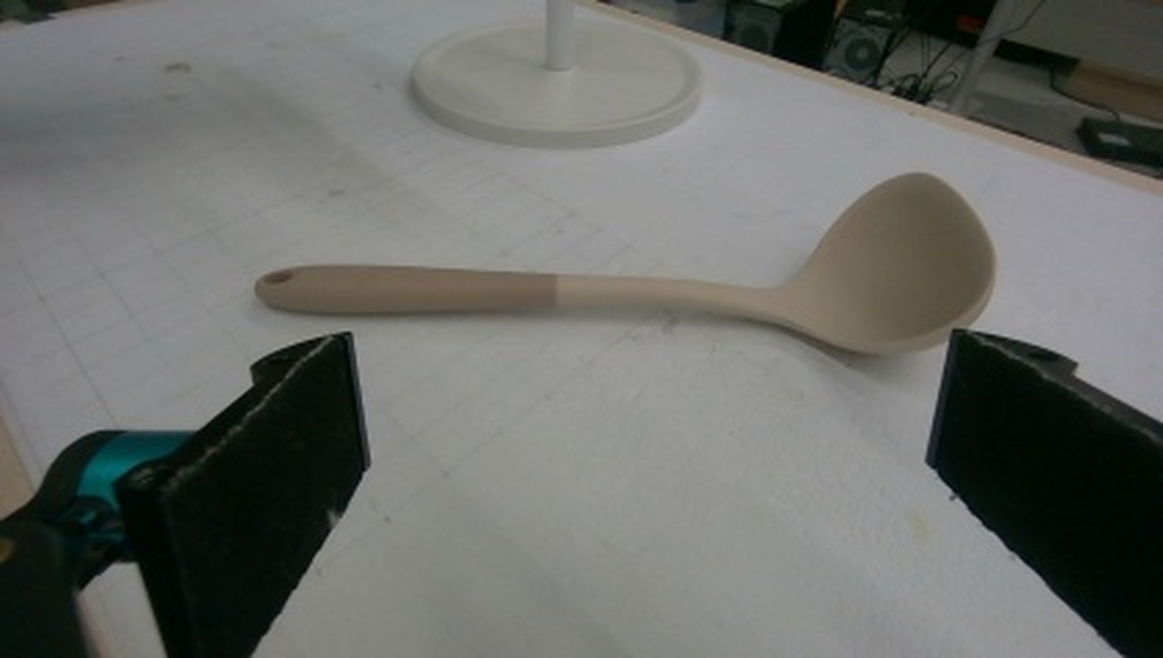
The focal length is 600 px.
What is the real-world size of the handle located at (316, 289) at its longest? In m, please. 0.126m
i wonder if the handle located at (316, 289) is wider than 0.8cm Yes
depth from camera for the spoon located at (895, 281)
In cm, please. 24.1cm
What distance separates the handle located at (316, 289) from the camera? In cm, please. 24.8cm
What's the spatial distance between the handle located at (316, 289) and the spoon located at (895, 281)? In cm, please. 23.8cm
